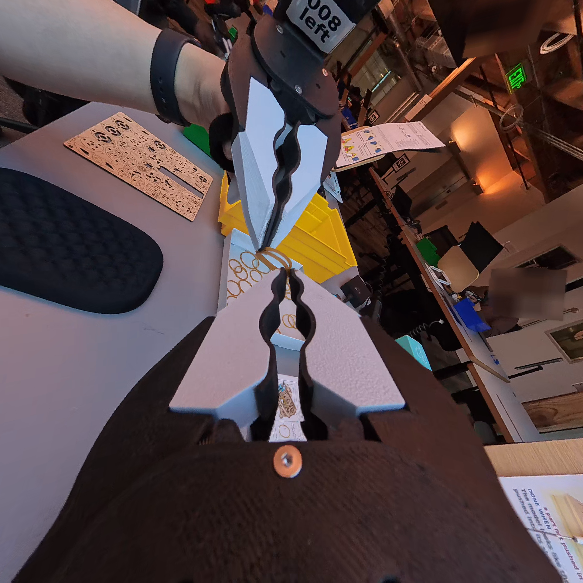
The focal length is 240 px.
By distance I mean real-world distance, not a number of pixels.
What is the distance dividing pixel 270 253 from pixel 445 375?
2.109m

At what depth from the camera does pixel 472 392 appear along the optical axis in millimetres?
1526

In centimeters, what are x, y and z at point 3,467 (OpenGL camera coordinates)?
(-19.7, -12.0, -16.7)

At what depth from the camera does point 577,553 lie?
24.5 centimetres

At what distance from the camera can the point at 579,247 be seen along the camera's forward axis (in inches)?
136.96

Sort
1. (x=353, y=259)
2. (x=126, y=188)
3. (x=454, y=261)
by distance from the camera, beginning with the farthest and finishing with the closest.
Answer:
(x=454, y=261), (x=353, y=259), (x=126, y=188)

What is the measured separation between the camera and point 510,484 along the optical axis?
0.289 m

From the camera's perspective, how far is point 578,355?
10.340 feet

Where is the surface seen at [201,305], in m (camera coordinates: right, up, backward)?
(-0.125, -0.019, -0.340)

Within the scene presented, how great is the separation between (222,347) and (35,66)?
31.5 centimetres

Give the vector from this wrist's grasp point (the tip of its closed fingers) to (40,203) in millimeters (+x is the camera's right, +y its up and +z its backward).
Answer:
(-256, 77, -98)

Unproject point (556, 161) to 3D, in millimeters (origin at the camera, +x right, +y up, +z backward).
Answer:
(4986, 2452, -4598)

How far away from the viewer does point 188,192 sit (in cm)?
44.3

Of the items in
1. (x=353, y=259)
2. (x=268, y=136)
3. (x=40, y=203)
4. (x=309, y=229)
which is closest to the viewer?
(x=268, y=136)

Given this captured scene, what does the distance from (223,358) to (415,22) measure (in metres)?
7.615

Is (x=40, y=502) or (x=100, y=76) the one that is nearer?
(x=40, y=502)

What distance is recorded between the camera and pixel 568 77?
3789mm

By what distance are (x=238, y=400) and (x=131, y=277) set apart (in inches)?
10.67

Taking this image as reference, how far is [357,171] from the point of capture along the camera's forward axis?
4.039 m

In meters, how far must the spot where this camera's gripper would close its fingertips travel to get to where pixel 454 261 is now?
2.238

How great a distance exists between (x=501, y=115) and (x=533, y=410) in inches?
216.79

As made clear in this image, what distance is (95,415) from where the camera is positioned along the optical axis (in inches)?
8.30

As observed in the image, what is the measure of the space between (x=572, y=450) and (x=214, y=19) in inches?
54.73

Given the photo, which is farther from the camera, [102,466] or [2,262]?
[2,262]

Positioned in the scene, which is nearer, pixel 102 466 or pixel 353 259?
pixel 102 466

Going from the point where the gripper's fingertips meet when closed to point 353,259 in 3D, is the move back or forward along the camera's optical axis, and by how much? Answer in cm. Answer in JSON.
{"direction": "forward", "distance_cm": 39.2}

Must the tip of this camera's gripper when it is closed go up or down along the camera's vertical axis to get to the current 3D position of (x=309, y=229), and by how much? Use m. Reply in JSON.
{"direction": "up", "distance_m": 0.163}
